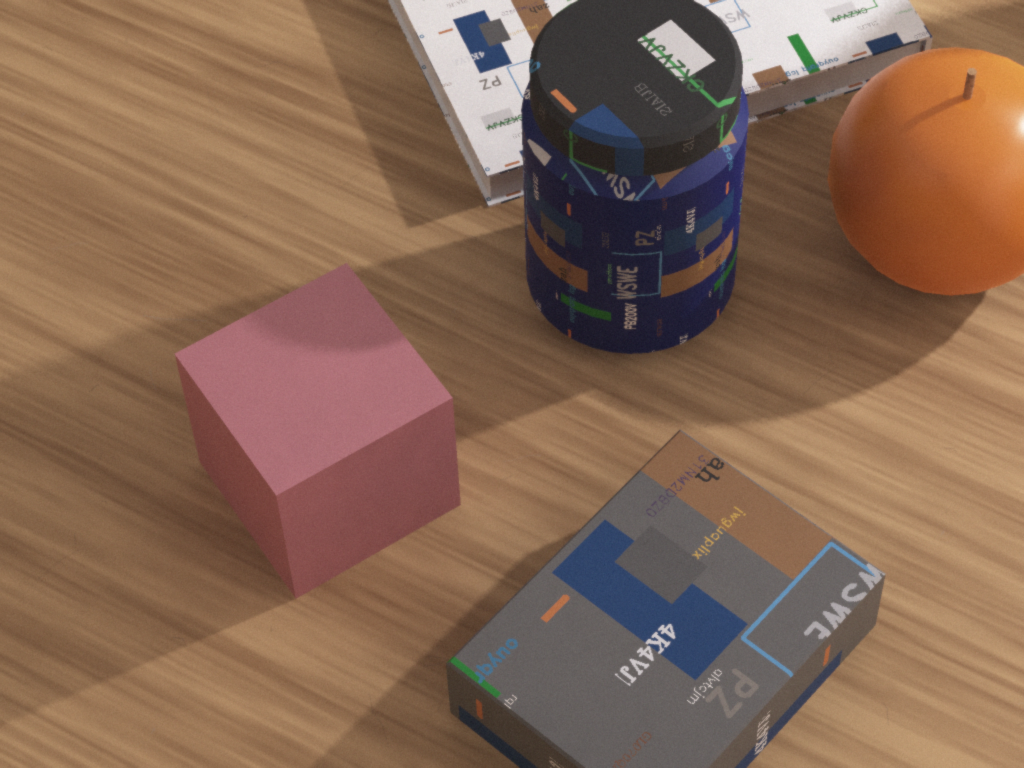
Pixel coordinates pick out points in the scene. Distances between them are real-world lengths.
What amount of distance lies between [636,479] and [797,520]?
4.3cm

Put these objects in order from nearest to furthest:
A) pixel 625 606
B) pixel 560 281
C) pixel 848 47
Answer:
pixel 625 606
pixel 560 281
pixel 848 47

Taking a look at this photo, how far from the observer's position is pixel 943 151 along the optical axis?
2.228 feet

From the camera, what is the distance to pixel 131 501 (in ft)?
2.277

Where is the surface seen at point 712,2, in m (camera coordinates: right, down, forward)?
(0.061, -0.116, 0.772)

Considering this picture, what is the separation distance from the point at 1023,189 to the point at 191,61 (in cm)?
26.2

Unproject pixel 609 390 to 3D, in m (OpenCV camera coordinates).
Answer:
(0.027, 0.002, 0.711)

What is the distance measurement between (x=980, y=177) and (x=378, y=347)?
16.7 centimetres

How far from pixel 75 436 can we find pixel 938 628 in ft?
0.795

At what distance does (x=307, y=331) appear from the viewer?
2.167 feet

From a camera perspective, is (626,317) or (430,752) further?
(626,317)

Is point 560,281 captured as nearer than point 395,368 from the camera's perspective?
No

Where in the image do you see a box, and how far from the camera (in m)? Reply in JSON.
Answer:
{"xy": [667, 627], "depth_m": 0.636}

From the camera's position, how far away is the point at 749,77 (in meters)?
0.755

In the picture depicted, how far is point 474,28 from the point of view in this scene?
769mm

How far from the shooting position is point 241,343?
65.9 cm

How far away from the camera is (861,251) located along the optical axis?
27.91 inches

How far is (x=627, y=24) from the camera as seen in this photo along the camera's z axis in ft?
2.169
